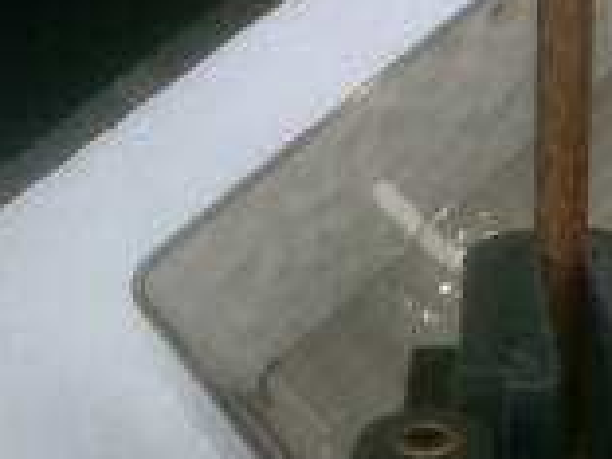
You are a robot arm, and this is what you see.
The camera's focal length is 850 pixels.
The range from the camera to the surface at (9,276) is 39.0 cm.
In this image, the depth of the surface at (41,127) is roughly 139.4 cm.
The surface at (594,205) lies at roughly 29.5 cm from the camera.
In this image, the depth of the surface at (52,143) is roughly 148.1 cm.
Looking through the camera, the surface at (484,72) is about 29.0 cm away.
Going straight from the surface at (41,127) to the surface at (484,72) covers 119.6 cm.
